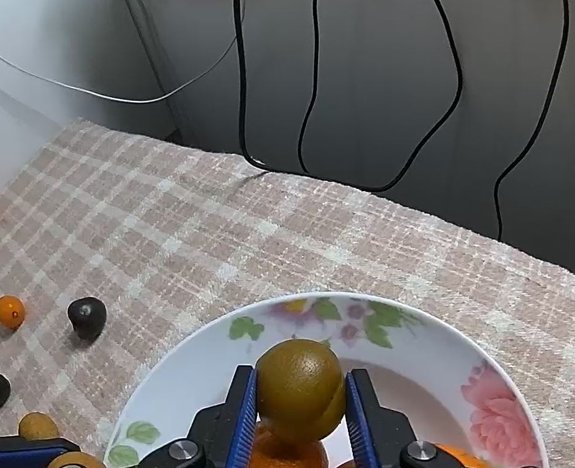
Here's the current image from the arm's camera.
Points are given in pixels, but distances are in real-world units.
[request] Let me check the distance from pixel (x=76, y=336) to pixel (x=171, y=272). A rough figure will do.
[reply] 8 centimetres
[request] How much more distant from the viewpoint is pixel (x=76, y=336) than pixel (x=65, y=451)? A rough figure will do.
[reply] 11 centimetres
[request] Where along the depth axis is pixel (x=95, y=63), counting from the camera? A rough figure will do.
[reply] 43 centimetres
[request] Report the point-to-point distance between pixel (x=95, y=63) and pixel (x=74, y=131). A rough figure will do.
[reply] 11 centimetres
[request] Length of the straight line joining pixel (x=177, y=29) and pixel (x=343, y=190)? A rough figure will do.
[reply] 34 centimetres
